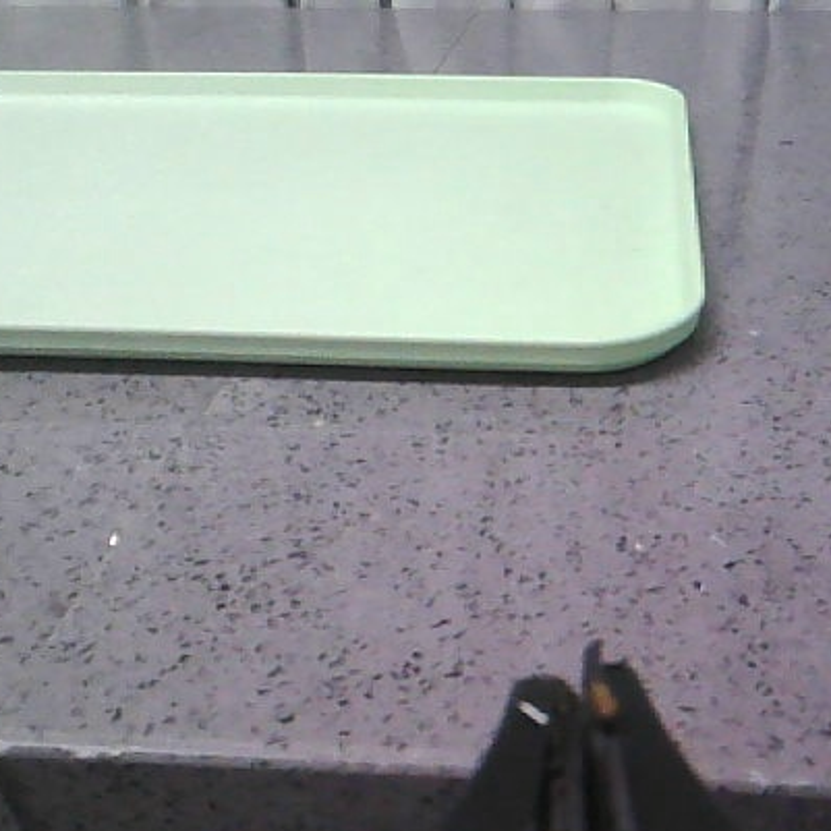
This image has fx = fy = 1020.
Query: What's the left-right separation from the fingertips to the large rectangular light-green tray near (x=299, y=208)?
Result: left: 10.1 centimeters
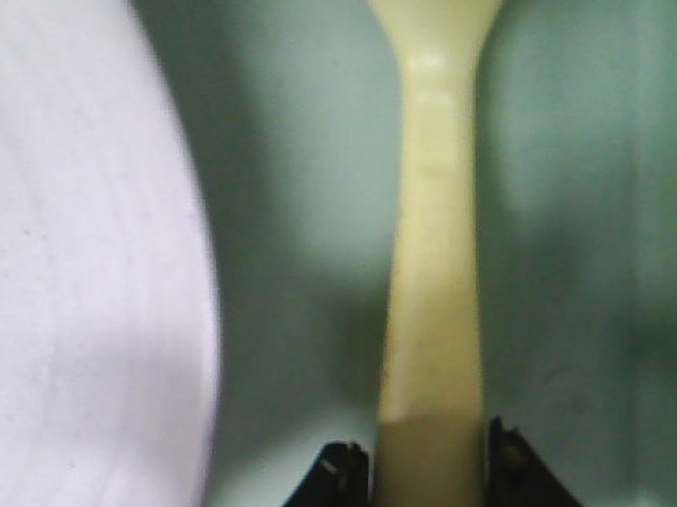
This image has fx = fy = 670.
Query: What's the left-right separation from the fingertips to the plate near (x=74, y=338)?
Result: left: 6.7 centimeters
